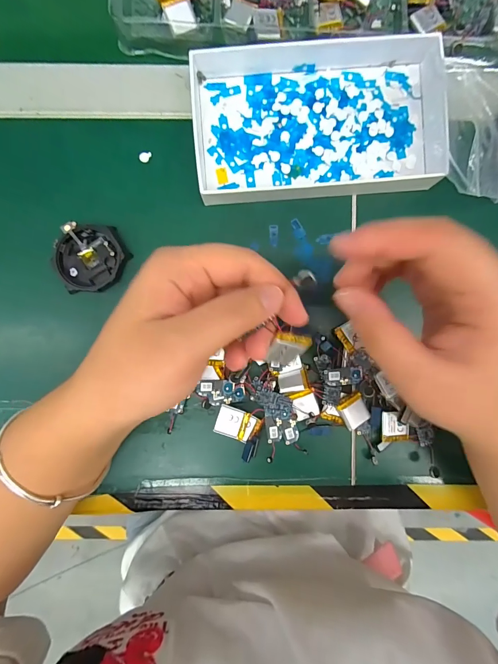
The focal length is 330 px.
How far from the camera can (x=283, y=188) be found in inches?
9.95

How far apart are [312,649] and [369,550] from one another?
0.188 metres

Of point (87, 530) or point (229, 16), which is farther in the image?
point (87, 530)

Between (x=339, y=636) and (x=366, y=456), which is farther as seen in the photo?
(x=366, y=456)

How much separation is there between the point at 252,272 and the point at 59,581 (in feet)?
4.108

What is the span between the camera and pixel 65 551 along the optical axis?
985 millimetres

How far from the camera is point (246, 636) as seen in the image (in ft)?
0.690

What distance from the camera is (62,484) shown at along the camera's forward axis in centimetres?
17.8

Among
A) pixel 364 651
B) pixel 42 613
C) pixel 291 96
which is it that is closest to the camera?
pixel 364 651

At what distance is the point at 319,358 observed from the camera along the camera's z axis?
250 millimetres

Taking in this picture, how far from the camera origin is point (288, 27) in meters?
0.256

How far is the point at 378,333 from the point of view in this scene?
0.495 feet

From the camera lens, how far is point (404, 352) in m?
0.147

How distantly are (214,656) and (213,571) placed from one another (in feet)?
0.299

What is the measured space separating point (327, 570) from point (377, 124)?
1.127 ft

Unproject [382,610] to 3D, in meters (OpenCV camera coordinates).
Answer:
(0.083, 0.174, 0.206)

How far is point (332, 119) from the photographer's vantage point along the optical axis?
249 mm

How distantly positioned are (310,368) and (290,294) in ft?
0.356

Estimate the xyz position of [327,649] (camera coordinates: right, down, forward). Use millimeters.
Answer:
(44, 179, 185)

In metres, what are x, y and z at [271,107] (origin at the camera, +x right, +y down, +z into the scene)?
(0.017, -0.170, 0.250)

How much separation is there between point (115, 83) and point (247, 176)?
12.3cm

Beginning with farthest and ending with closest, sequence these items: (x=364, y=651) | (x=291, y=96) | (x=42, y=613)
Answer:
(x=42, y=613) > (x=291, y=96) > (x=364, y=651)

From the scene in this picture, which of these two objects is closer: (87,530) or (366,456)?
(366,456)
